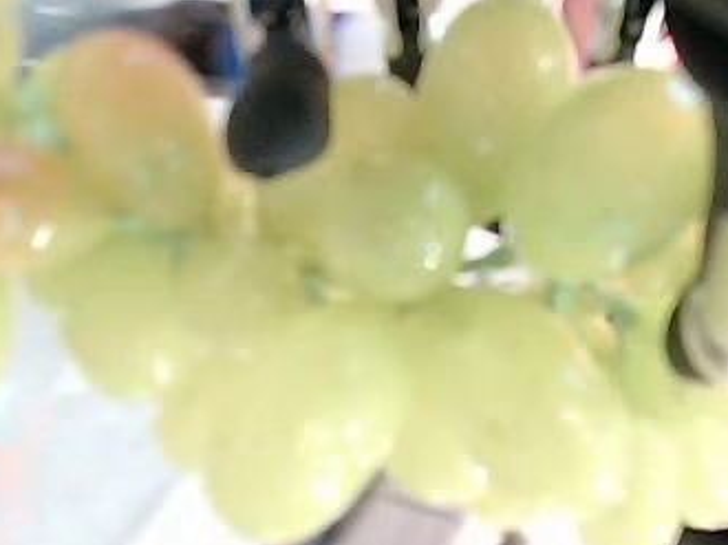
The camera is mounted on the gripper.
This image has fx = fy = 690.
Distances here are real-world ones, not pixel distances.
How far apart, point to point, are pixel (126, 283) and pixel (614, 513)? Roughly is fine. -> 0.08 meters
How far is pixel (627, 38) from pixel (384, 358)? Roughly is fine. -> 0.07 meters
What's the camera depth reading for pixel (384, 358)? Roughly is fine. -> 0.10 meters
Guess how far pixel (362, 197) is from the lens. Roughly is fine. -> 0.10 meters
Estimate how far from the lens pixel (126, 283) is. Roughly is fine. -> 0.10 meters
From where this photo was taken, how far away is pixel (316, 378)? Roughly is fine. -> 0.09 meters
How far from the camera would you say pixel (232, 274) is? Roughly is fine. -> 0.10 meters
